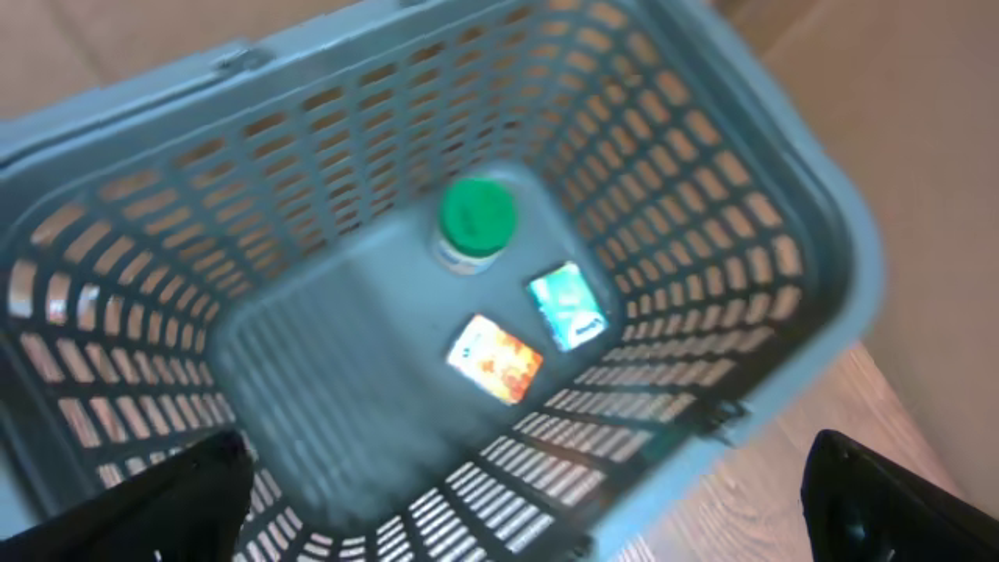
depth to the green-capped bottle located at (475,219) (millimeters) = 428
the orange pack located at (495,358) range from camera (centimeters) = 46.0
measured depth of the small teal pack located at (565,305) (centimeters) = 48.6
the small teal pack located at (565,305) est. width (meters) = 0.054
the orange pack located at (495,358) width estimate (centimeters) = 7.6
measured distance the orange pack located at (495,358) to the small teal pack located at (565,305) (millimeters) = 86
